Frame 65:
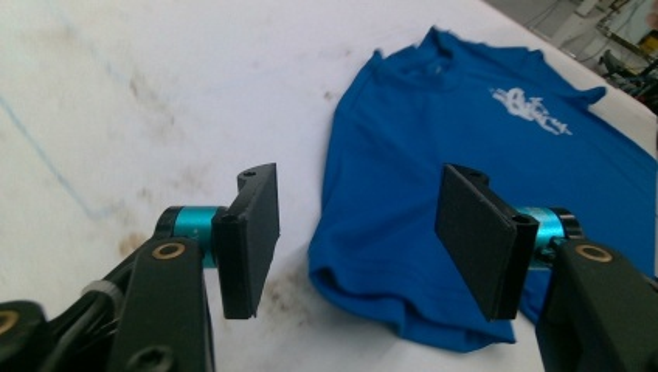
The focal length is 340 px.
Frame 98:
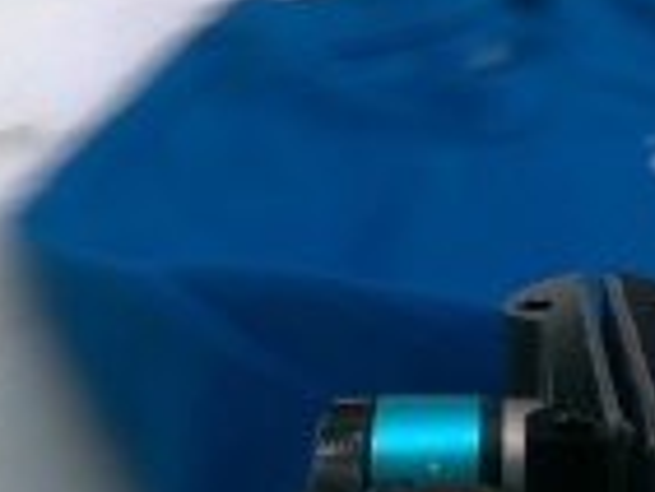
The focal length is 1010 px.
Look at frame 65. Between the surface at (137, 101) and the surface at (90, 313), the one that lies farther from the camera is the surface at (137, 101).
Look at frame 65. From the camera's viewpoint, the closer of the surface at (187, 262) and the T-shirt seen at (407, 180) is the surface at (187, 262).
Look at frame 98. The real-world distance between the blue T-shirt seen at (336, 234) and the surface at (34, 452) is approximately 9 centimetres.
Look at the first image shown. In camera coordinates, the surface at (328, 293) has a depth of 14 centimetres.
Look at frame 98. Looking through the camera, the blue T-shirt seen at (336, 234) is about 24 centimetres away.
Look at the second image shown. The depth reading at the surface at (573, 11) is 34 centimetres.
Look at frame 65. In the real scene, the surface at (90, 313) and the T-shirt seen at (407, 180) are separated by 19 centimetres, point to point.
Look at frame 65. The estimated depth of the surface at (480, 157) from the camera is 27 centimetres.
